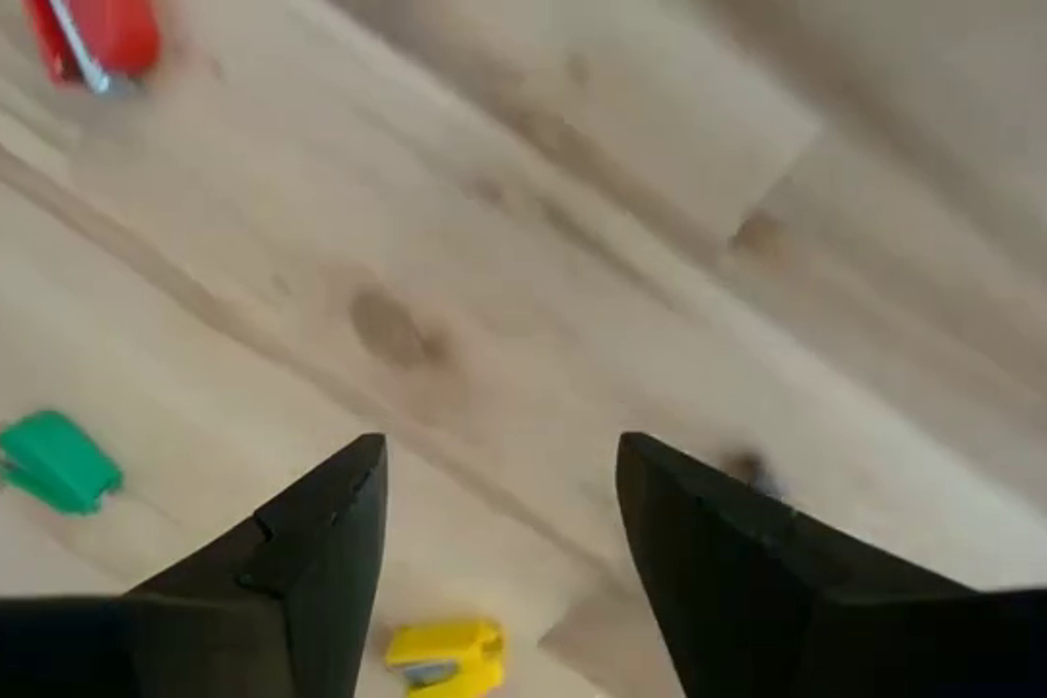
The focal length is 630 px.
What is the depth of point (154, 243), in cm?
18.6
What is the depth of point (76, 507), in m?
0.210
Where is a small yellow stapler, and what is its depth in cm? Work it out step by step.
Pixel: (446, 656)
Endpoints: (386, 659), (503, 659)
Size in the image = 503 - 386 = 117 px
Physical size ≈ 3.9 cm
Depth = focal length · physical size / size in the image = 630 · 3.9 / 117 = 21.0 cm
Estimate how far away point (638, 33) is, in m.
0.144
